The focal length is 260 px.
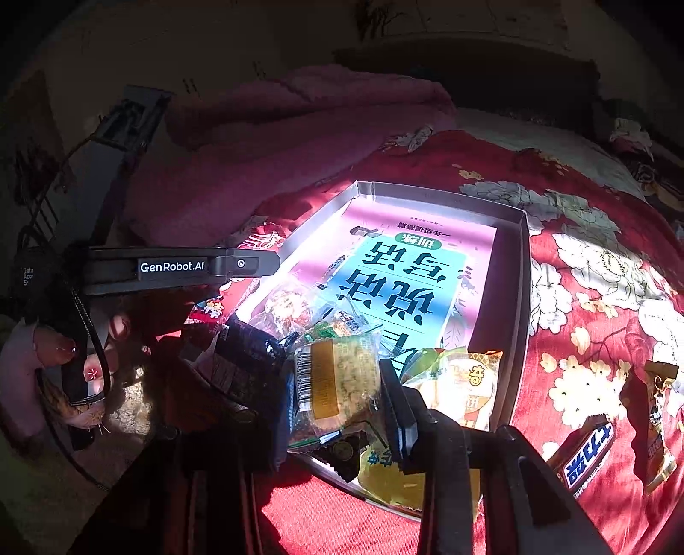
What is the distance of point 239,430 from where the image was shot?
0.232ft

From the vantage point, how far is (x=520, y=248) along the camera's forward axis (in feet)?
0.721

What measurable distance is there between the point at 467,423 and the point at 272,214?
13.80 inches

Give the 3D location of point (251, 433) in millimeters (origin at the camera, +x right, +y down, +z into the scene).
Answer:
(-27, 42, 70)

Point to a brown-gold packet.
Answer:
(656, 423)

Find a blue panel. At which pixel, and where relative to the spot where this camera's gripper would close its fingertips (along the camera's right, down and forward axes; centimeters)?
[406,273], offset (6.2, -5.9, 10.5)

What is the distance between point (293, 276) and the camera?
264 millimetres

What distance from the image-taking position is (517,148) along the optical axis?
51.1 cm

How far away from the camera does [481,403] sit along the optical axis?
0.396 feet

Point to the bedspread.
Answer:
(599, 333)

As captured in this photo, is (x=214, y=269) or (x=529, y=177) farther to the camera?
(x=529, y=177)

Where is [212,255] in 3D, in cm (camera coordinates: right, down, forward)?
(-5.8, -2.0, 11.1)

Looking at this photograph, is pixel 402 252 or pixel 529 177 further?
pixel 529 177

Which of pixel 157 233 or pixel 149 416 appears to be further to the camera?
pixel 157 233

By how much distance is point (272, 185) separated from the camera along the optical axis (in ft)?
1.238

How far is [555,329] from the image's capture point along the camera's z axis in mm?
155

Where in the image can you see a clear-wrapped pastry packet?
(338,376)

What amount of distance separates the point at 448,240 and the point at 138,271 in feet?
0.881

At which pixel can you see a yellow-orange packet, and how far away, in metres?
(466, 384), 0.132 metres

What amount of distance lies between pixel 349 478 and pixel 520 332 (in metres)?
0.144

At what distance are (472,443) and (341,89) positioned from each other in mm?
856

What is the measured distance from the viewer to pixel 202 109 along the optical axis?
1.813ft
